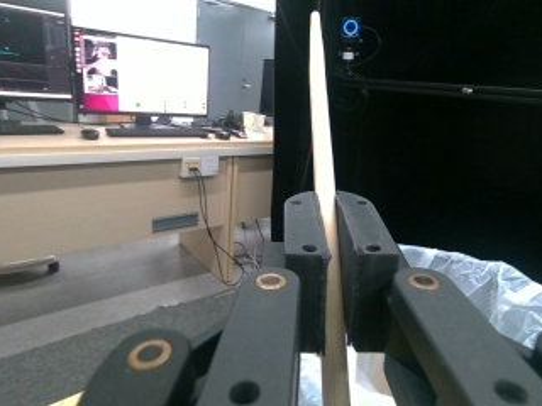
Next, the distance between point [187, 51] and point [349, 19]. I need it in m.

0.817 m.

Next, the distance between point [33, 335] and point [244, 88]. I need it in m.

4.350 m.

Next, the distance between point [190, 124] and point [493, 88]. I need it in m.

1.429 m.

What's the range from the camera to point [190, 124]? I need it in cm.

197.4 cm.

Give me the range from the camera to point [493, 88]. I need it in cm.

103.7 cm.

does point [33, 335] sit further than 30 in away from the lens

Yes.

